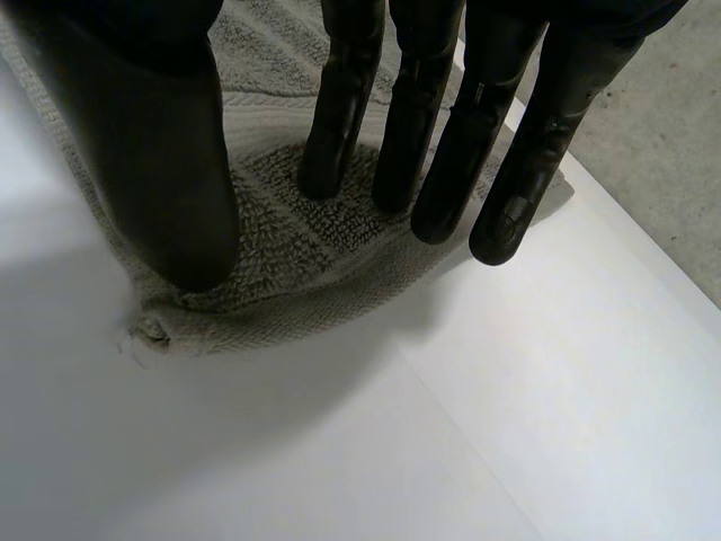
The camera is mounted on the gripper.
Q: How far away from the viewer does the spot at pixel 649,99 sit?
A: From the lens, the spot at pixel 649,99 is about 525 millimeters away.
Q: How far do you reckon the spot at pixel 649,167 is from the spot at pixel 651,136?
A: The spot at pixel 651,136 lies at a distance from the spot at pixel 649,167 of about 36 millimeters.
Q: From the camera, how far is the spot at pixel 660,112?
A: Seen from the camera, the spot at pixel 660,112 lies at a depth of 522 millimeters.
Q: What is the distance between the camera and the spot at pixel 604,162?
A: The image puts the spot at pixel 604,162 at a depth of 568 millimeters.
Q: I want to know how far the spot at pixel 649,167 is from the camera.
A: The estimated depth of the spot at pixel 649,167 from the camera is 542 millimeters.
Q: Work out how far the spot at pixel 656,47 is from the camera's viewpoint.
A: In camera coordinates, the spot at pixel 656,47 has a depth of 509 millimeters.
